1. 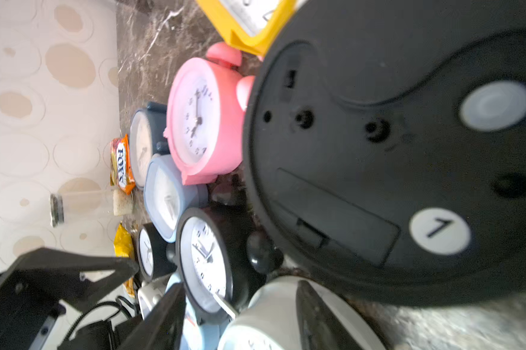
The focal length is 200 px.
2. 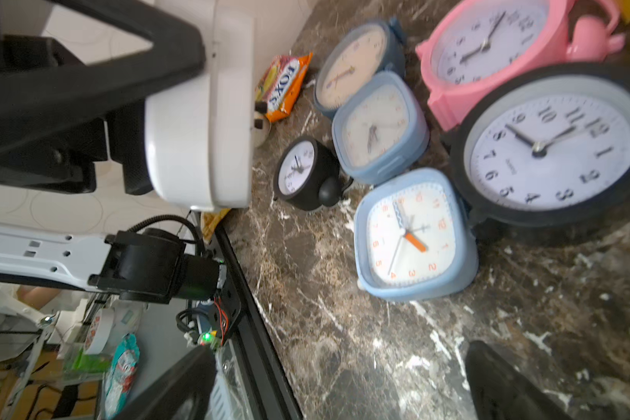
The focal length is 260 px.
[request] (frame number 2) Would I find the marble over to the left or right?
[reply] Right.
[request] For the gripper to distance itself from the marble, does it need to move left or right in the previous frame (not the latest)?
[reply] Right.
